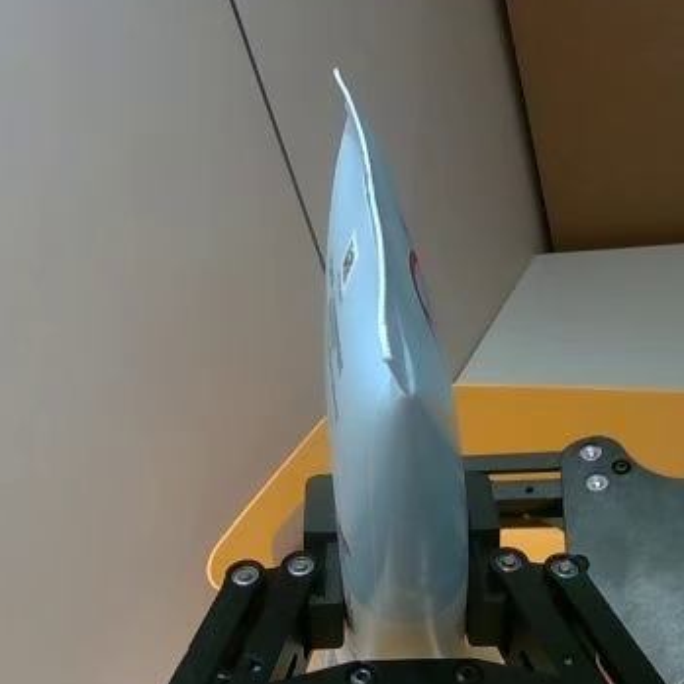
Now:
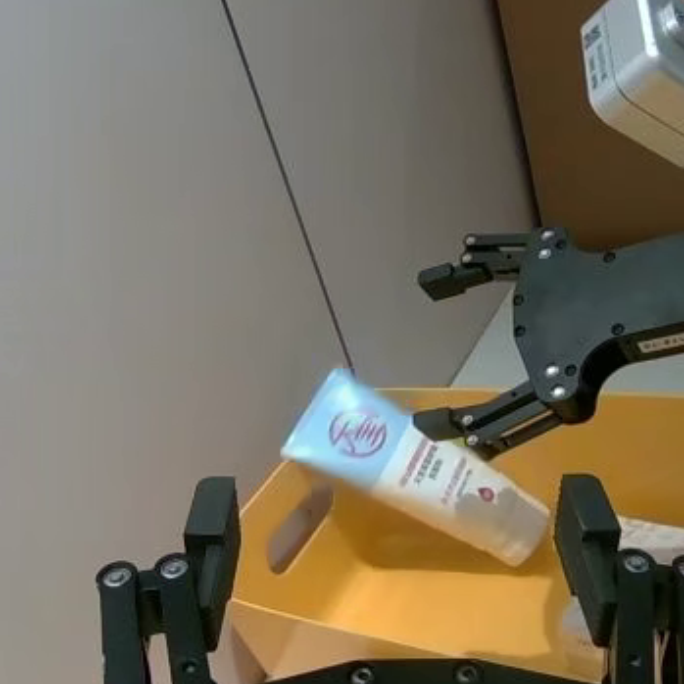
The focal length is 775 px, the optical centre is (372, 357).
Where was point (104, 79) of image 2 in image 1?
[104, 68]
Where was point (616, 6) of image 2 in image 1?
moved
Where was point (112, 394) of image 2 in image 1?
[113, 387]
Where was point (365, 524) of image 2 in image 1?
hidden
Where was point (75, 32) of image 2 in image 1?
[75, 20]
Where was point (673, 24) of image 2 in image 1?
moved
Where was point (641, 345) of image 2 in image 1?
moved
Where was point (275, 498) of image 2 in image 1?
[278, 493]
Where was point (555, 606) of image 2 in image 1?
hidden
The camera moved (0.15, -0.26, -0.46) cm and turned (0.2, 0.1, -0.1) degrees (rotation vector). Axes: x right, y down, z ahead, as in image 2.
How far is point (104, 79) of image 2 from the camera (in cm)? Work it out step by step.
In image 1: (104, 68)
Lens distortion: small
With the camera's turn undone = (104, 68) rotated by (-0.2, -0.1, 0.1) degrees = (103, 70)
Disparity in y = 70 − 79 = -9 px, too small to triangulate
Depth ≈ 40.5 cm
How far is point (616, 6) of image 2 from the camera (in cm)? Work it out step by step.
In image 1: it moved, so can't triangulate
Depth ≈ 21.6 cm
